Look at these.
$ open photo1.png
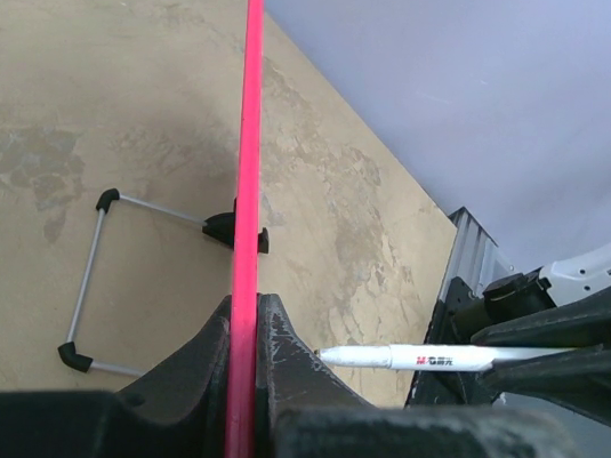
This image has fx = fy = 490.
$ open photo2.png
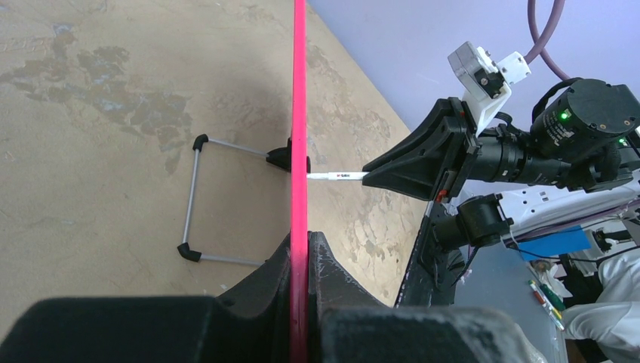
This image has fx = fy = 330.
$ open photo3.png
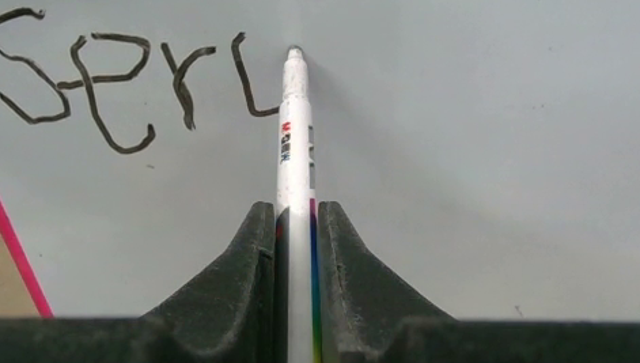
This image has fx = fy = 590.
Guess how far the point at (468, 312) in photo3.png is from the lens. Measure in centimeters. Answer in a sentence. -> Seen from the camera, the point at (468, 312) in photo3.png lies at a depth of 30.4 centimeters.
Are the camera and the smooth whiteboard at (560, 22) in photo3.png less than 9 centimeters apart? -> No
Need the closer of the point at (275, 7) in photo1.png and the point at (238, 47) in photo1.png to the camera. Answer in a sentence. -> Comparing the point at (275, 7) in photo1.png with the point at (238, 47) in photo1.png, the nearer to the camera is the point at (238, 47) in photo1.png.
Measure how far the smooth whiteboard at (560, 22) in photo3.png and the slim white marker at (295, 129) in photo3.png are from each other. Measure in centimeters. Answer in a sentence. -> A straight line from the smooth whiteboard at (560, 22) in photo3.png to the slim white marker at (295, 129) in photo3.png would be 10.3 centimeters long.
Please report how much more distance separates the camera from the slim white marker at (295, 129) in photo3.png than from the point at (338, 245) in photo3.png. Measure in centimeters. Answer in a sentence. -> The camera's distance to the slim white marker at (295, 129) in photo3.png is greater than its distance to the point at (338, 245) in photo3.png by 5.6 centimeters.
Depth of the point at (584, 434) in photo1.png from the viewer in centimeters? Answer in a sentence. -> The point at (584, 434) in photo1.png lies at roughly 72.7 centimeters from the camera.
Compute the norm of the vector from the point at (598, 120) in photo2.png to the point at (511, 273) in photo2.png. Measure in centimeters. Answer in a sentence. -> Between the point at (598, 120) in photo2.png and the point at (511, 273) in photo2.png, the distance is 70.8 centimeters.
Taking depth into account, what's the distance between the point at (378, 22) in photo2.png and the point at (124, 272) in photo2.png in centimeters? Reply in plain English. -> Straight-line distance, the point at (378, 22) in photo2.png to the point at (124, 272) in photo2.png: 73.6 centimeters.
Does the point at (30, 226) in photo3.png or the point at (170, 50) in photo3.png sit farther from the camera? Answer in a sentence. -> Between the point at (170, 50) in photo3.png and the point at (30, 226) in photo3.png, the one that lies farther from the camera is the point at (30, 226) in photo3.png.
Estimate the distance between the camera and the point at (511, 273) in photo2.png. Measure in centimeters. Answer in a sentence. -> The point at (511, 273) in photo2.png has a depth from the camera of 85.0 centimeters.
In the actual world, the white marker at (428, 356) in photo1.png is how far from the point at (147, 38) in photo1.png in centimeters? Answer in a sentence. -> The actual distance between the white marker at (428, 356) in photo1.png and the point at (147, 38) in photo1.png is close to 51.8 centimeters.
